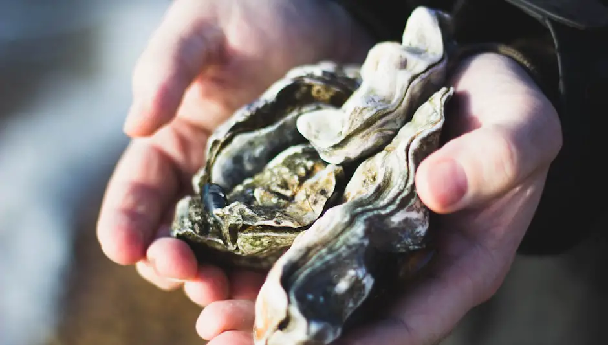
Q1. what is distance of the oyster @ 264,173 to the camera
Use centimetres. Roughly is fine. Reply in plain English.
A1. The oyster @ 264,173 lies at roughly 31 cm from the camera.

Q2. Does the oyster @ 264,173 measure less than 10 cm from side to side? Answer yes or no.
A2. yes

